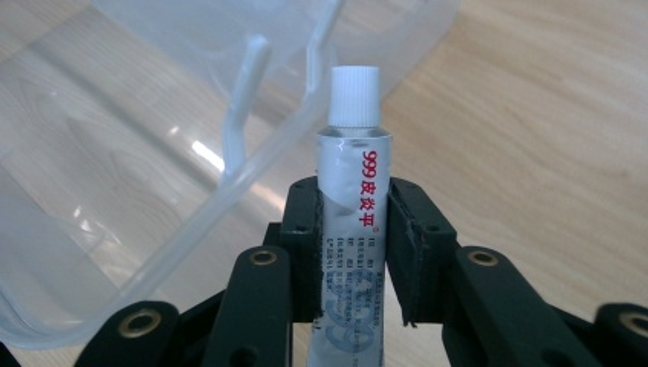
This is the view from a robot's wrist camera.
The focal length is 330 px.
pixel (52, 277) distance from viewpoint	22.6 cm
